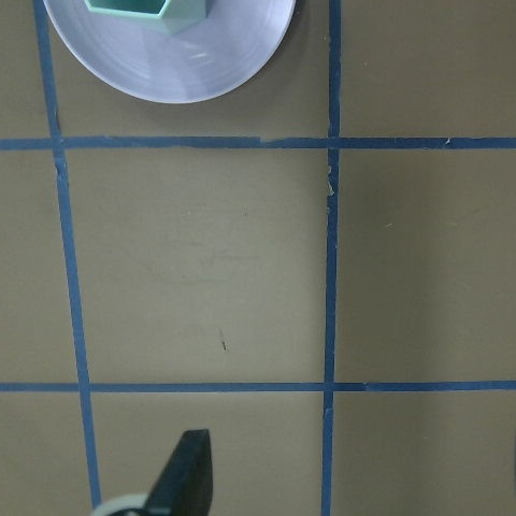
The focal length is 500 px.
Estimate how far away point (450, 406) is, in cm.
51.2
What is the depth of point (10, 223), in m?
0.45
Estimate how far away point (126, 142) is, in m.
0.44
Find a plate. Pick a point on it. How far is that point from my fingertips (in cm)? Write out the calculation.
Where the fingertips would meet: at (359, 438), depth ≈ 16.0 cm
Plate: at (177, 66), depth ≈ 41.5 cm
Ahead = object depth - fingertip depth = 41.5 - 16.0 = 25.5 cm
Right of the fingertips ≈ -13.2 cm
Down from the fingertips ≈ -21.9 cm
Straight-line distance = √(ahead² + right² + down²) = √(25.5² + (-13.2)² + (-21.9)²) = 36.1 cm
